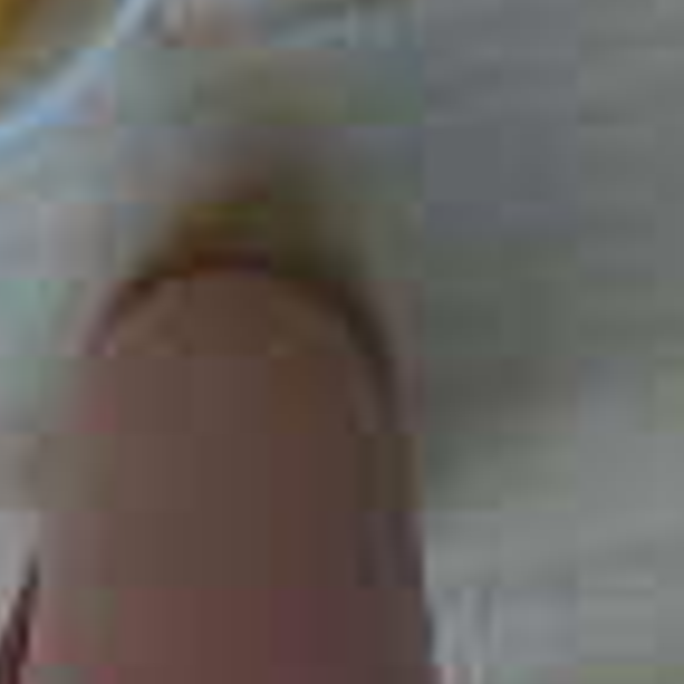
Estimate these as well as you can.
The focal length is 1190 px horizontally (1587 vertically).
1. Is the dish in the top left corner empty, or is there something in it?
There is something in it.
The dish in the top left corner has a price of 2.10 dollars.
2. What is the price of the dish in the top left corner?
The dish has a price of 2.10 dollars.
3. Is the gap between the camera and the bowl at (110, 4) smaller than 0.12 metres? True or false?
False.
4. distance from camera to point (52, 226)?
Approximately 0.222 metres.
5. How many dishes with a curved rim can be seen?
One dish with a curved rim can be seen.
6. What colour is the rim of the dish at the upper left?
The rim is pale blue.
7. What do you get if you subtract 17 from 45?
Subtracting 17 from 45 gives 28.
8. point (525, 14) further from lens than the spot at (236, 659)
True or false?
True.
